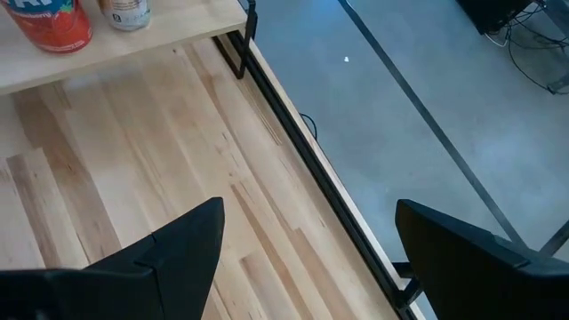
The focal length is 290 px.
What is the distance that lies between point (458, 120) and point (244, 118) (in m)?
1.82

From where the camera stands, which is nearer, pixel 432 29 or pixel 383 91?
pixel 383 91

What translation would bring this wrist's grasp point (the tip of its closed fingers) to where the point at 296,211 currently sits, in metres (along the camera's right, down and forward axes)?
(0.000, 0.069, 0.389)

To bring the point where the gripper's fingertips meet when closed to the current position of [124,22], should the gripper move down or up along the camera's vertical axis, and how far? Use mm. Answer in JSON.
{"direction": "up", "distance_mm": 189}

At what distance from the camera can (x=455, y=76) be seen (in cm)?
204.8

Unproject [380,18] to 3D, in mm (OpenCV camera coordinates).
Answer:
(649, -1028, 2072)

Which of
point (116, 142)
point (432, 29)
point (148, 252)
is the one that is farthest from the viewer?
point (432, 29)

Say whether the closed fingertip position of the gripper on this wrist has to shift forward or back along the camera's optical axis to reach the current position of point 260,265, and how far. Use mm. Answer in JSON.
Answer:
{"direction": "forward", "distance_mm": 342}

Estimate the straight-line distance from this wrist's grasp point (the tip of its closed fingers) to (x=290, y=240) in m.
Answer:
0.39

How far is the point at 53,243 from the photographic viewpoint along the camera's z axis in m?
0.39

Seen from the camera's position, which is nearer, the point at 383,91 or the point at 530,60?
the point at 383,91

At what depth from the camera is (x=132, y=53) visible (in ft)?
1.20

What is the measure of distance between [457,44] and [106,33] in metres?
2.49

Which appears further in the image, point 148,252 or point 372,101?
point 372,101

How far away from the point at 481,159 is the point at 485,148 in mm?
111

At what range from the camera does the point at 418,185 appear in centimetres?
163.1

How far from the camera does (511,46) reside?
233.2 cm

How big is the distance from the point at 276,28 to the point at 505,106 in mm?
1724

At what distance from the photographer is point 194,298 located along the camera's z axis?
7.8 centimetres

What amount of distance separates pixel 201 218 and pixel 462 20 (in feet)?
9.52

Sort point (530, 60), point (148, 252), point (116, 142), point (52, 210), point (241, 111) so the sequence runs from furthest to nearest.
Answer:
point (530, 60)
point (241, 111)
point (116, 142)
point (52, 210)
point (148, 252)

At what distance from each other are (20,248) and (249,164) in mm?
332

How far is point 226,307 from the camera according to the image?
0.42 meters

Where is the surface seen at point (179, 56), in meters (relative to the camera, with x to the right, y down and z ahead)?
(-0.212, -0.198, 0.547)

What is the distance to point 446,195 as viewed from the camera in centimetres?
165.5

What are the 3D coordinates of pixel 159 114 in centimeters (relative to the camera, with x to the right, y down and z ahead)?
(-22.6, -8.0, 49.7)

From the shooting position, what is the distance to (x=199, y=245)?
0.08 m
